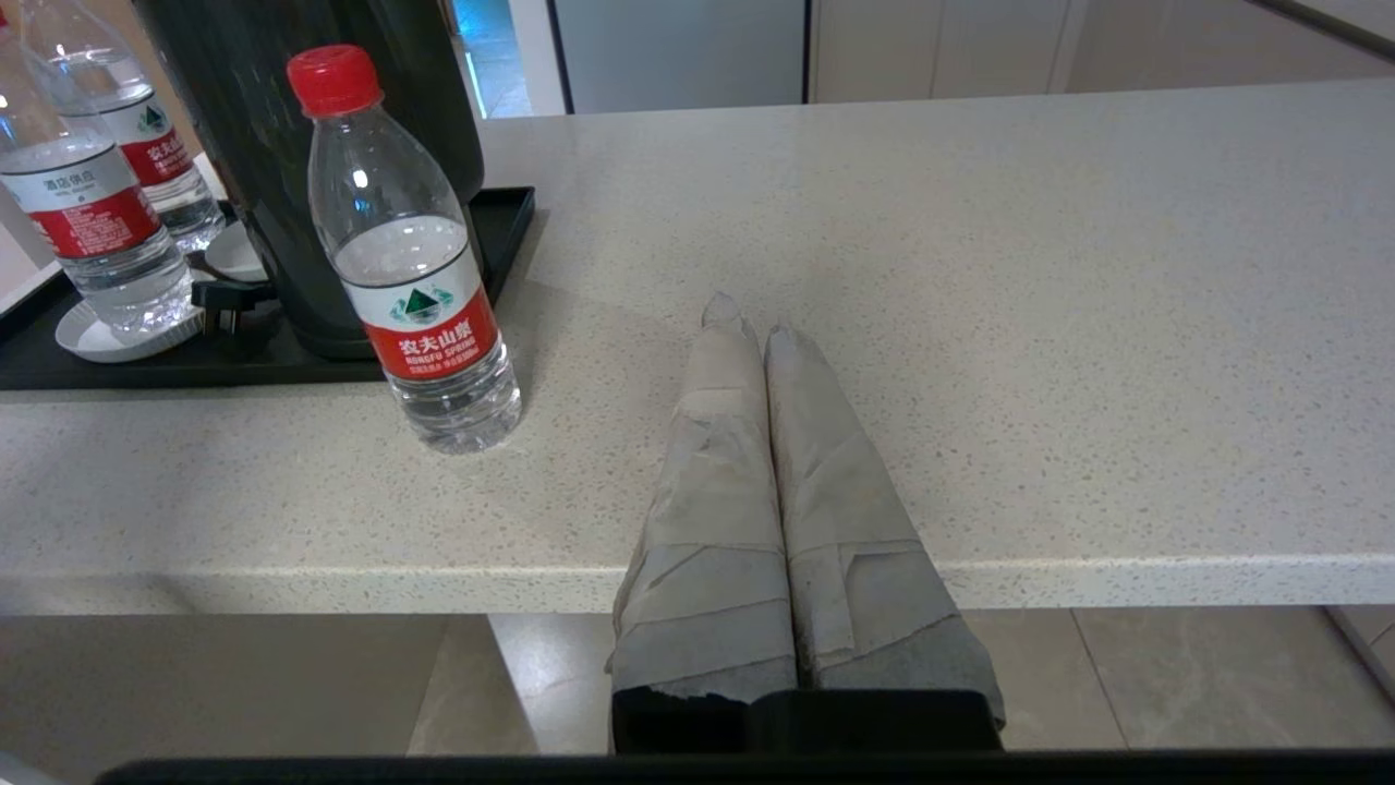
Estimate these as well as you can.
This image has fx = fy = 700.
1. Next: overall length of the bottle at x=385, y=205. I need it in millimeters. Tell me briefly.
That's around 202 mm.
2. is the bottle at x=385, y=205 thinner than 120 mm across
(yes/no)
Yes
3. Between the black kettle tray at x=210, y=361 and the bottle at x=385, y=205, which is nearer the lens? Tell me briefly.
The closer one is the bottle.
